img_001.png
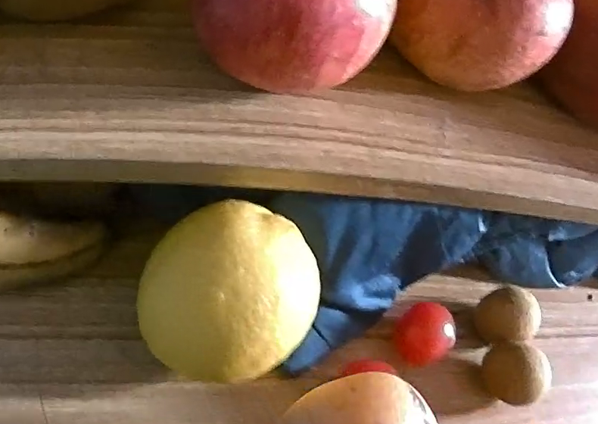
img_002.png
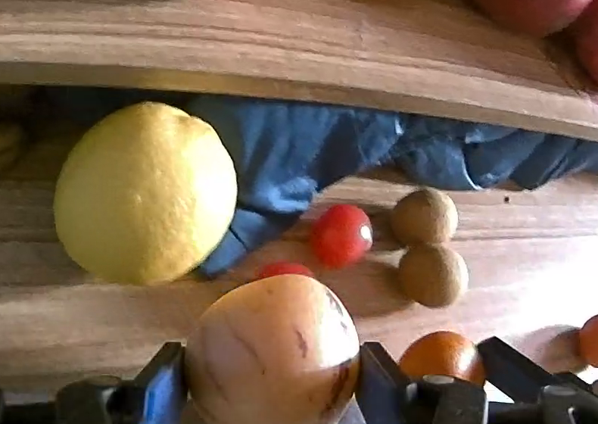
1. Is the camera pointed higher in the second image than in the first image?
No.
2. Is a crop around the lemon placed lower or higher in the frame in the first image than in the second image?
Lower.
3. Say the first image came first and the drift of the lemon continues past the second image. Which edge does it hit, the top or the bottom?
The top.
